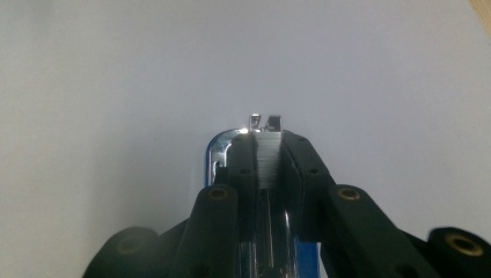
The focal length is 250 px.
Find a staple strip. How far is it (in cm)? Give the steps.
Location: (269, 158)
Endpoints: (268, 132), (268, 188)
Apparent size = 188 - 132 = 56 px
Real size: about 2.1 cm
Depth = focal length * real size / apparent size = 250 * 2.1 / 56 = 9.4 cm
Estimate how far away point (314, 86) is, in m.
0.173
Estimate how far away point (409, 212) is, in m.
0.143
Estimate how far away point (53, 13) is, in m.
0.183
